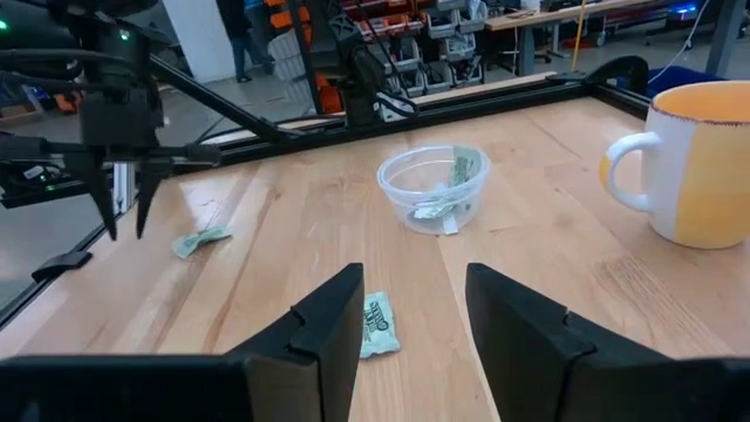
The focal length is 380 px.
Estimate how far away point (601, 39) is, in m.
3.394
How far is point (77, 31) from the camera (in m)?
0.344
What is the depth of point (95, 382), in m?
0.036
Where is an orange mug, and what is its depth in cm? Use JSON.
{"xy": [697, 164], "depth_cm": 24.5}
